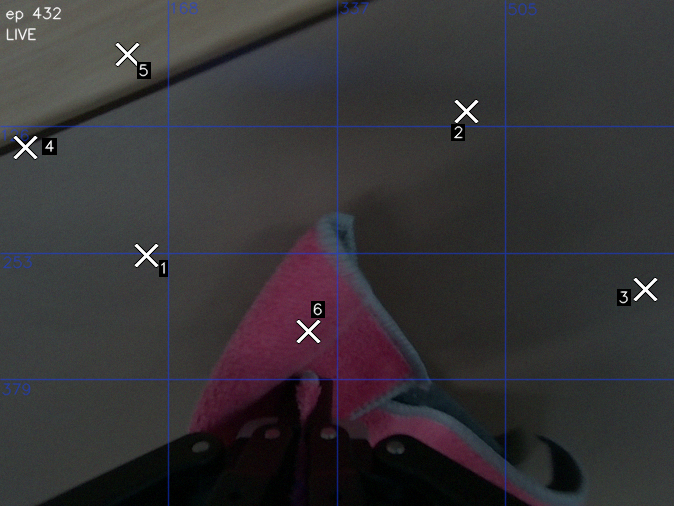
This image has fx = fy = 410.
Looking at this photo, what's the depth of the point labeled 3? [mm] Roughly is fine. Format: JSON {"estimate_mm": 186}
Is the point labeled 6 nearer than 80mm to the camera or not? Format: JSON {"estimate": false}
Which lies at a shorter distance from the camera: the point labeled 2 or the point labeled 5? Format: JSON {"estimate": "point labeled 5"}
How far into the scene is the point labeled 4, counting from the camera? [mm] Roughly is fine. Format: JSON {"estimate_mm": 142}
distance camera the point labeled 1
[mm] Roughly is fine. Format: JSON {"estimate_mm": 161}
